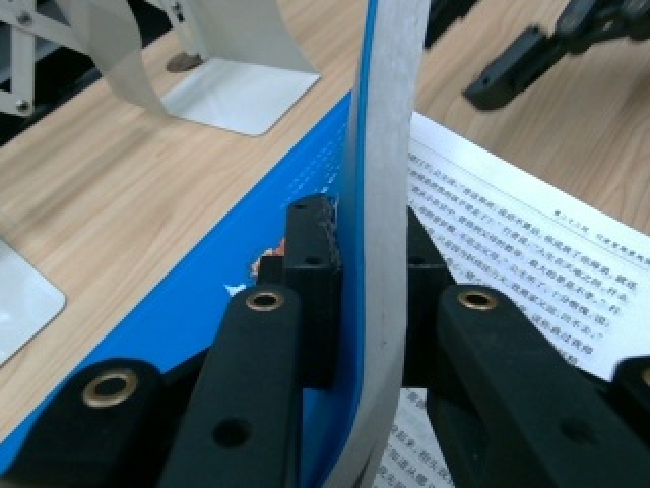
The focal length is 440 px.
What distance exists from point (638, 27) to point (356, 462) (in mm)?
192

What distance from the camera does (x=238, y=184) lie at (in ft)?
0.984

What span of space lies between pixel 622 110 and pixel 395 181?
267 millimetres

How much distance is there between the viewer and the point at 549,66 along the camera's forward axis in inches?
7.75

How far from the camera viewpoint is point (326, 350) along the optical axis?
3.24 inches

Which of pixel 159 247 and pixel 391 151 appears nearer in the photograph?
pixel 391 151

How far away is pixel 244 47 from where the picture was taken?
392 millimetres

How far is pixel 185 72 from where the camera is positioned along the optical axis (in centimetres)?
42.6

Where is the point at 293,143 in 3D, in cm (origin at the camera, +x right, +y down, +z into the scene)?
(-2.3, -7.3, 31.8)

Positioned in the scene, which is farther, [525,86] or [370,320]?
[525,86]

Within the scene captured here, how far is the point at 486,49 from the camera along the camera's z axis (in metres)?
0.343

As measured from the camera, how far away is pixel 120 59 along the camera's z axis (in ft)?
1.062

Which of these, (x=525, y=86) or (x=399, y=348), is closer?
(x=399, y=348)

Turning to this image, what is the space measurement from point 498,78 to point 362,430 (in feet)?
0.559

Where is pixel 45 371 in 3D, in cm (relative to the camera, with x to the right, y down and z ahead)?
(-15.0, 6.8, 23.2)

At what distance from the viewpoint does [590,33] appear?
0.180 meters

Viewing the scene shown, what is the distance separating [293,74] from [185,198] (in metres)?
0.153

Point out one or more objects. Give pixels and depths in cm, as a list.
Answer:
- printed page [545, 253]: 17.6 cm
